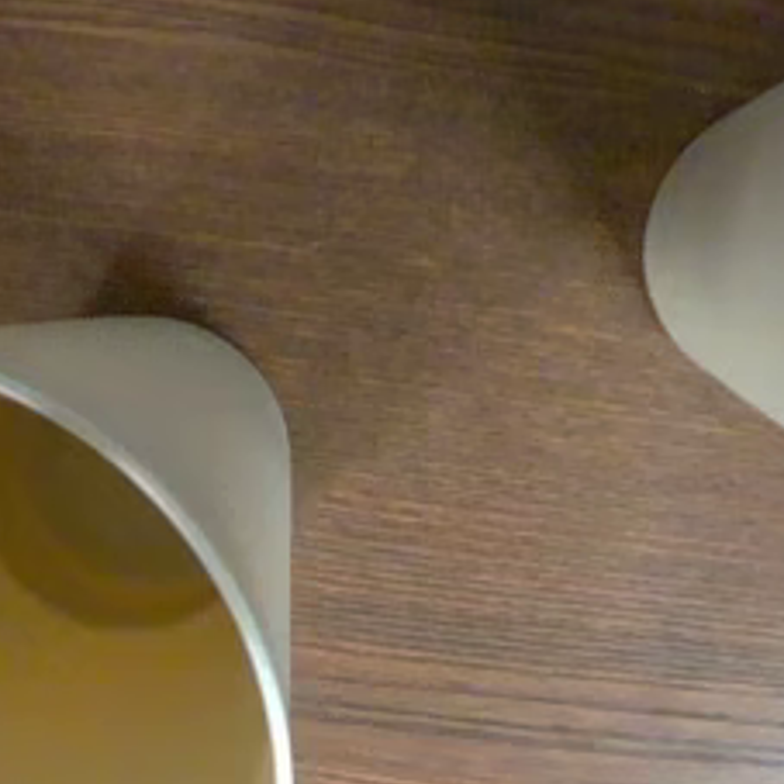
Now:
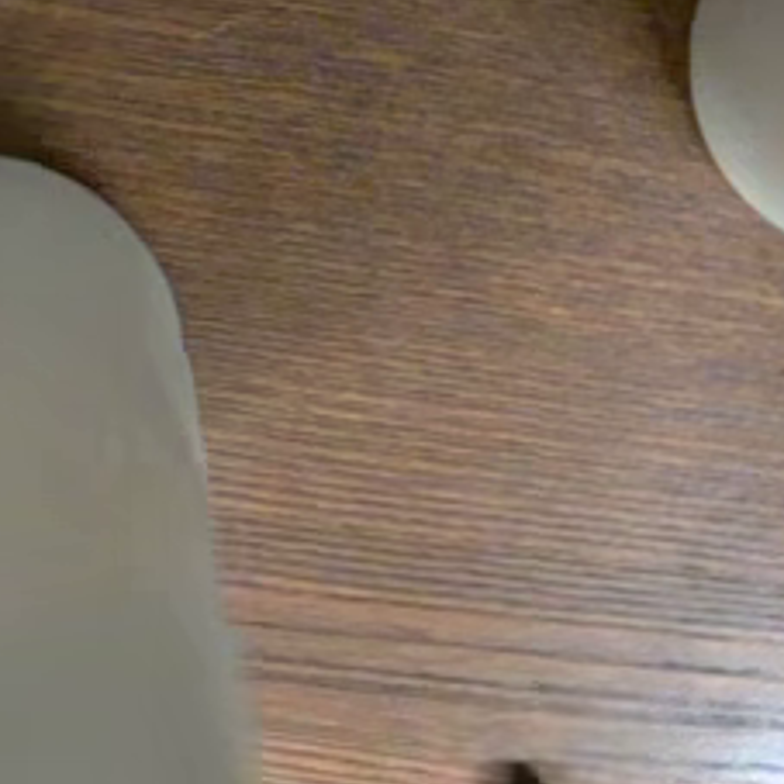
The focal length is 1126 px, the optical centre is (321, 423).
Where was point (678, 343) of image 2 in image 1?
[649, 462]
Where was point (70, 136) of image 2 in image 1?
[208, 319]
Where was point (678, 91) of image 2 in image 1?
[637, 283]
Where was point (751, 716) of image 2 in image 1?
[727, 753]
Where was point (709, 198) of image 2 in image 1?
[665, 357]
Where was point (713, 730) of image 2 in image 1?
[698, 765]
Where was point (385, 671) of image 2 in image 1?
[438, 717]
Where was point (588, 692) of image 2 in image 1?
[596, 733]
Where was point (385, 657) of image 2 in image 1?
[437, 706]
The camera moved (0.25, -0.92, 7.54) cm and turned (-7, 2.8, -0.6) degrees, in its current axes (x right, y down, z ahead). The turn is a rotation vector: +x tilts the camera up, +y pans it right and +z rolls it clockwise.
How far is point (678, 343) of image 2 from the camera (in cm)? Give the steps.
In image 1: (649, 462)
Lens distortion: small
Corrected for the turn = (649, 462) rotated by (7, -2.8, 0.6) degrees = (591, 328)
Disparity in x = 591 - 678 = -87 px
Pixels from centre = 591 - 321 = 270 px
Depth = (focal length * move right - pixels from centre * move ahead) / disparity = (1126 * 0.25 - 270 * 7.54) / (-87) = (281.5 - 2035.8) / (-87) = -1754.3 / (-87) = 20.2 cm
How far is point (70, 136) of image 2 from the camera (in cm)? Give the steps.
In image 1: (208, 319)
Lens distortion: small
Corrected for the turn = (208, 319) rotated by (7, -2.8, 0.6) degrees = (151, 175)
Disparity in x = 151 - 70 = 81 px
Pixels from centre = 151 - 321 = -170 px
Depth = (focal length * move right - pixels from centre * move ahead) / disparity = (1126 * 0.25 - (-170) * 7.54) / 81 = (281.5 - (-1281.8)) / 81 = 1563.3 / 81 = 19.3 cm
